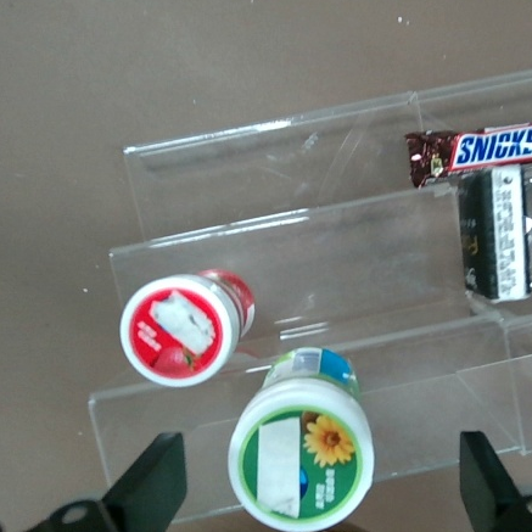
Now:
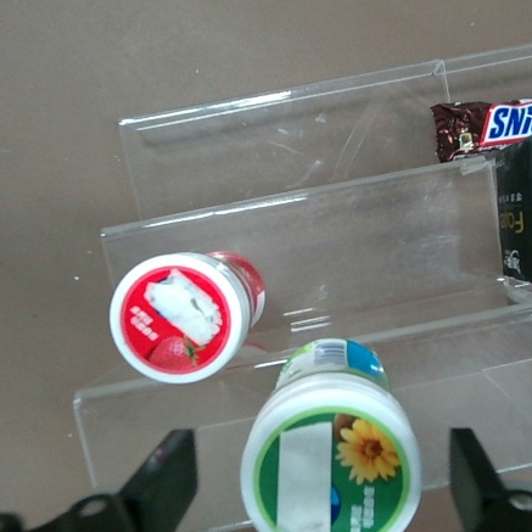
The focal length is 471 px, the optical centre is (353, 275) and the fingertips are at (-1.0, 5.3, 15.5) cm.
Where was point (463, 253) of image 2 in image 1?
[431, 269]
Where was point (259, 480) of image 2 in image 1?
[243, 464]
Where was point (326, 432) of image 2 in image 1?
[295, 425]
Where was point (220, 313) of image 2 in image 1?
[214, 327]
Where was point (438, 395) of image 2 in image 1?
[403, 396]
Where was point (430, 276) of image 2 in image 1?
[401, 290]
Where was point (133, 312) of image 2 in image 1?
[140, 326]
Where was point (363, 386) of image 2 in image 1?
[327, 389]
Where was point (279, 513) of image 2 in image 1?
[259, 490]
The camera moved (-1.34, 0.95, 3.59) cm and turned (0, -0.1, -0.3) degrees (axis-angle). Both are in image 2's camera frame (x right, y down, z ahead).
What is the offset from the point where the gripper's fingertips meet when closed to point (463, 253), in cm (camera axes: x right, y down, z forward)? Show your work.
Same point in image 1: (431, 269)
Lens distortion: small
With the camera's turn undone = (431, 269) rotated by (0, 0.1, 0.3) degrees = (432, 269)
Shift in x = 432 - 463 = -31 px
Pixels from centre = 432 - 353 = 79 px
Depth = (focal length * move right - pixels from centre * move ahead) / shift = (471 * (-1.34) - 79 * 3.59) / (-31) = (-631.14 - 283.61) / (-31) = -914.75 / (-31) = 29.5 cm
Right of the camera = (x - centre x) * depth / focal length = (463 - 353) * 29.5 / 471 = 6.9 cm
Down from the camera = (y - centre y) * depth / focal length = (253 - 275) * 29.5 / 471 = -1.4 cm
From the fingertips = (right, down, depth) - fingertips = (6.9, -1.4, 29.5) - (-1.0, 5.3, 15.5) = (7.9, -6.7, 14.0) cm
Between the fingers? no
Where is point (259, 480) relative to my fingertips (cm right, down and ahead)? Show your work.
Same point in image 1: (243, 464)
Lens distortion: small
With the camera's turn undone = (243, 464) rotated by (0, 0.1, 0.3) degrees = (243, 463)
Shift in y = 463 - 480 = -17 px
Pixels from centre = 463 - 275 = 188 px
Depth = (focal length * move down - pixels from centre * move ahead) / shift = (471 * 0.95 - 188 * 3.59) / (-17) = (447.45 - 674.92) / (-17) = -227.47 / (-17) = 13.4 cm
Right of the camera = (x - centre x) * depth / focal length = (259 - 353) * 13.4 / 471 = -2.7 cm
Down from the camera = (y - centre y) * depth / focal length = (480 - 275) * 13.4 / 471 = 5.8 cm
From the fingertips = (right, down, depth) - fingertips = (-2.7, 5.8, 13.4) - (-1.0, 5.3, 15.5) = (-1.7, 0.5, -2.1) cm
Between the fingers? yes
